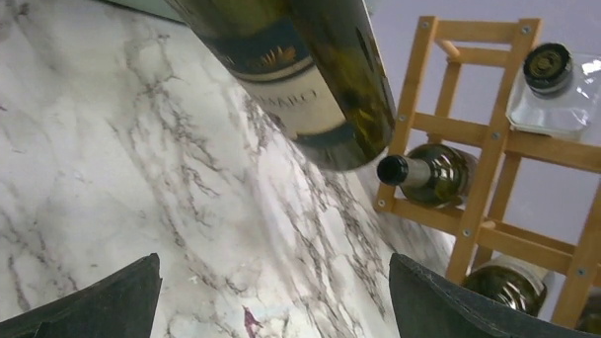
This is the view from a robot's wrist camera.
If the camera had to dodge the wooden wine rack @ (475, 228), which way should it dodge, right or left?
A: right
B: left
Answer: B
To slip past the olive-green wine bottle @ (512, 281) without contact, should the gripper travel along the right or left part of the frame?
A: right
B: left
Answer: B
